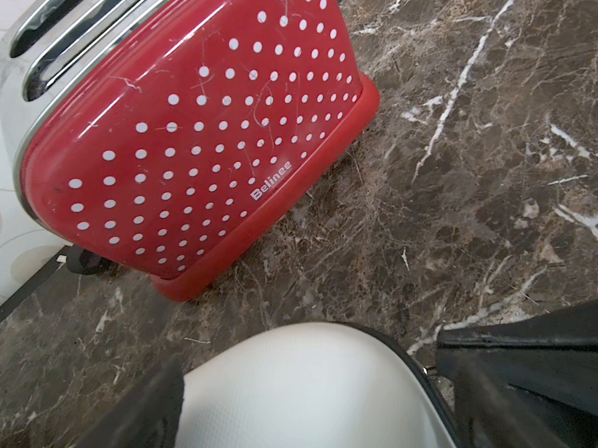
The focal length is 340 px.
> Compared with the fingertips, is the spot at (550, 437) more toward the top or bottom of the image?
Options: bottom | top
bottom
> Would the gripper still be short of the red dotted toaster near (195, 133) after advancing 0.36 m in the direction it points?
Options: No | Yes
No
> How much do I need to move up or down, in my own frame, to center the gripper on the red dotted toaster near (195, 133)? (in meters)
up by 0.015 m
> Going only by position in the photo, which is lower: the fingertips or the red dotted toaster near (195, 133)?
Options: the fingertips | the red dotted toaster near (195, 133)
the fingertips
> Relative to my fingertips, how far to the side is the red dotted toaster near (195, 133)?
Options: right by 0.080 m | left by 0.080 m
left by 0.080 m
